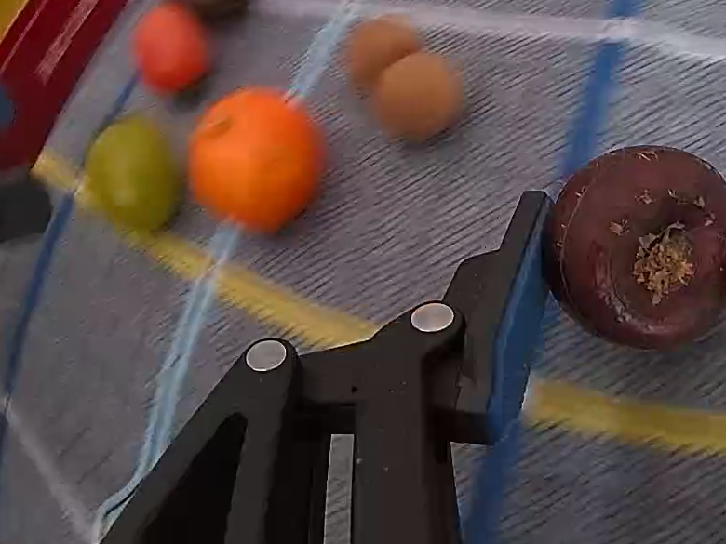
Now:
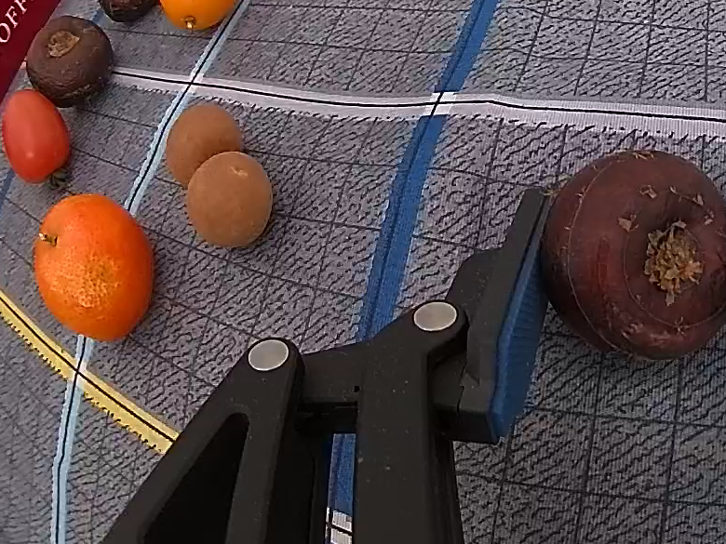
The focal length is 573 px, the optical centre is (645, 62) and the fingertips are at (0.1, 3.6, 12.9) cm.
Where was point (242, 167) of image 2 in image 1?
[439, 65]
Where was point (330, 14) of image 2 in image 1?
out of view
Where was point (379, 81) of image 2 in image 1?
[552, 6]
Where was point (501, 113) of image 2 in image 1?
[669, 40]
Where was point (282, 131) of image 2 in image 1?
[460, 44]
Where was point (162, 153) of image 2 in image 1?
[328, 61]
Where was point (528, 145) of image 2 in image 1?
[697, 69]
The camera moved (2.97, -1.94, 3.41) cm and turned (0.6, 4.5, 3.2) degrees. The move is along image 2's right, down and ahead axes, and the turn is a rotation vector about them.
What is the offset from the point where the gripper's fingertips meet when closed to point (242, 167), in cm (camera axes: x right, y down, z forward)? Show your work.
Same point in image 1: (439, 65)
Lens distortion: too large to triangulate
Estimated depth ≈ 11.4 cm
Right of the camera ≈ -9.9 cm
Down from the camera ≈ 2.6 cm
Offset = (right, down, depth) - fingertips = (-9.9, 2.6, 11.4) - (0.1, 3.6, 12.9) = (-10.0, -1.0, -1.5) cm
Between the fingers? no
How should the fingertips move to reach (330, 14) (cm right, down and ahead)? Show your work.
Same point in image 1: out of view, so can't triangulate
Estimated depth ≈ 17.2 cm
Right of the camera ≈ -10.6 cm
Down from the camera ≈ -1.6 cm
Offset = (right, down, depth) - fingertips = (-10.6, -1.6, 17.2) - (0.1, 3.6, 12.9) = (-10.7, -5.2, 4.3) cm
Between the fingers? no
